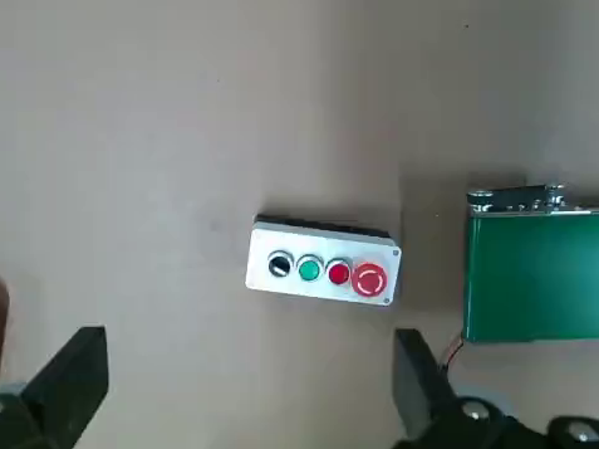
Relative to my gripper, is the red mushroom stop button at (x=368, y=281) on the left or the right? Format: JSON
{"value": "right"}
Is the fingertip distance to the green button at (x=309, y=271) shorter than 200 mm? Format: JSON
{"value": false}
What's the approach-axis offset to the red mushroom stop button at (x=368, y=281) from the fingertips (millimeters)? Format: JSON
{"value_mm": 369}
